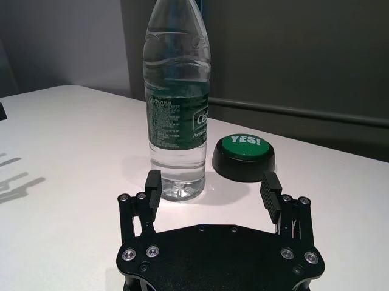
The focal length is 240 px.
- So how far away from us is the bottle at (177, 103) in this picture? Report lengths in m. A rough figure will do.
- 0.21 meters
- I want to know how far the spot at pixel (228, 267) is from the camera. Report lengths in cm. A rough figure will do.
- 10 centimeters
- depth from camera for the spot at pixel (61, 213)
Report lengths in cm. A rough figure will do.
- 26 centimeters
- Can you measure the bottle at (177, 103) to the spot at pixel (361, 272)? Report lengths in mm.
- 212 millimeters
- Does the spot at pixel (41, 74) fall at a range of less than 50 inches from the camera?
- Yes
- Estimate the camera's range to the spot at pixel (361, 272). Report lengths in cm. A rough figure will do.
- 20 centimeters
